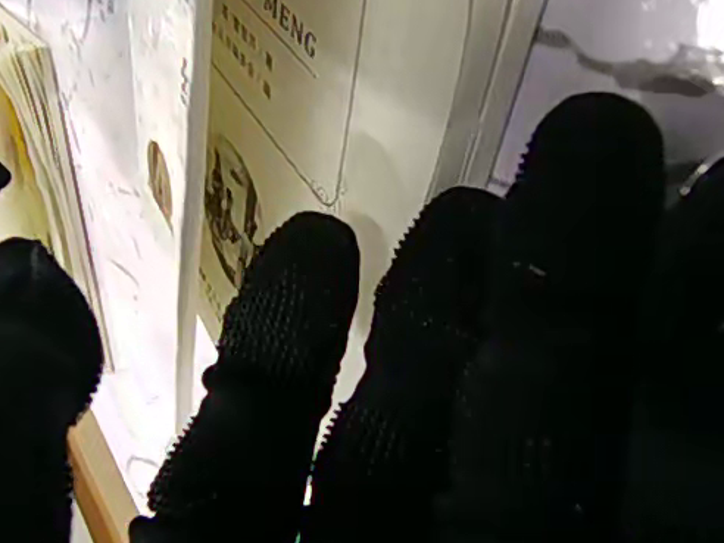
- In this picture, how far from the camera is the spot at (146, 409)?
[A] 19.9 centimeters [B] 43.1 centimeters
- [B]
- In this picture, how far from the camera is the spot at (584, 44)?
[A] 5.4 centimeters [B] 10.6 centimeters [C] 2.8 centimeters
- [B]
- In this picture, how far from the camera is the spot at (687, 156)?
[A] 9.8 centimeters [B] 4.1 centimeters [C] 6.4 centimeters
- [A]
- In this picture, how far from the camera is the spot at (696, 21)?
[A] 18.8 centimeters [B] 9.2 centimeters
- [B]
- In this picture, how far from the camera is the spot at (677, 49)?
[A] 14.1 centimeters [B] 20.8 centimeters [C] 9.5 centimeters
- [C]
